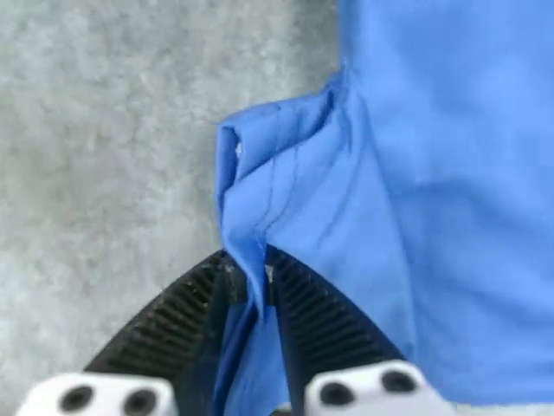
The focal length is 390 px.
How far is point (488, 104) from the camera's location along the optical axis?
123 millimetres

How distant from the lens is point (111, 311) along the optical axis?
16.6cm

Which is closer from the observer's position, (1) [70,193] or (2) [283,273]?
(2) [283,273]

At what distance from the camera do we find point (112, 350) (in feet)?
0.29

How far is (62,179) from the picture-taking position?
5.54 inches

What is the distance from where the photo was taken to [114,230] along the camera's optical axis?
15.0 centimetres

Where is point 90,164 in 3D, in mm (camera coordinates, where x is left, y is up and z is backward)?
(64, 14, -138)

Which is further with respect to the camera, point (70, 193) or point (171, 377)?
point (70, 193)

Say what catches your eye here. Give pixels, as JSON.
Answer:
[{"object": "blue shirt", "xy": [433, 199]}]

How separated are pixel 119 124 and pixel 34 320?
98mm

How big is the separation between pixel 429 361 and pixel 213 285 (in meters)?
0.10

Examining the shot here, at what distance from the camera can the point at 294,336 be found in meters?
0.10

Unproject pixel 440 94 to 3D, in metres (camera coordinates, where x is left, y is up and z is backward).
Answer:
(-0.052, 0.034, -0.123)

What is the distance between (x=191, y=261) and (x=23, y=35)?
9.3 cm

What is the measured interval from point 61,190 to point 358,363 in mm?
117

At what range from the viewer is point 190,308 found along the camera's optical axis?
0.10m

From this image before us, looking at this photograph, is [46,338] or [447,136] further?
[46,338]

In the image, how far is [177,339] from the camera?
9.1 cm
